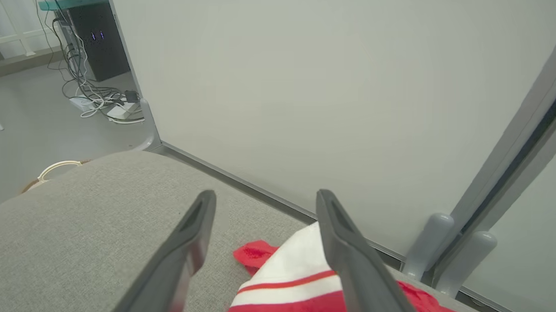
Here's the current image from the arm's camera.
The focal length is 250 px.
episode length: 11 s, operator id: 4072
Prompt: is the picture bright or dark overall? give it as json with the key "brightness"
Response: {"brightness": "bright"}

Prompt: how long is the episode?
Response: the episode is 11 s long.

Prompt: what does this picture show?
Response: a gripper's two grey fingers are over a red and white cloth on a grey surface, with pale panels behind it and some tangled cables on the floor in the far corner.

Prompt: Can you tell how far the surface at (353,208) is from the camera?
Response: roughly 23.0 inches

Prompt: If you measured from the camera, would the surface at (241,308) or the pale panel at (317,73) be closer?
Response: the surface at (241,308)

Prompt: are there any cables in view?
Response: yes, there's a tangle of cables on the floor at the top left.

